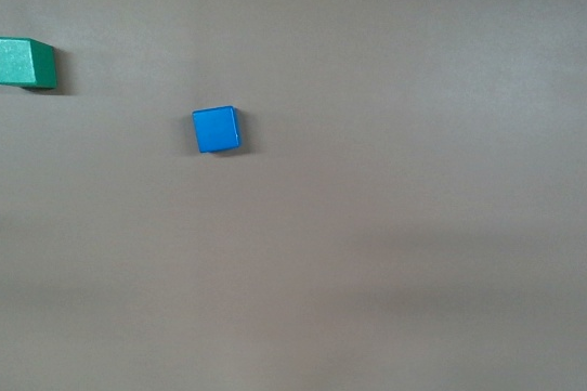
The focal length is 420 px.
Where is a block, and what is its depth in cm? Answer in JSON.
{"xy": [21, 61], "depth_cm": 47.6}
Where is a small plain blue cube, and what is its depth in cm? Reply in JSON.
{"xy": [216, 124], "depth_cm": 50.7}
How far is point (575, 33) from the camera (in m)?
0.533
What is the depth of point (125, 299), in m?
0.619
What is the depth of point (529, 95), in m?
0.554
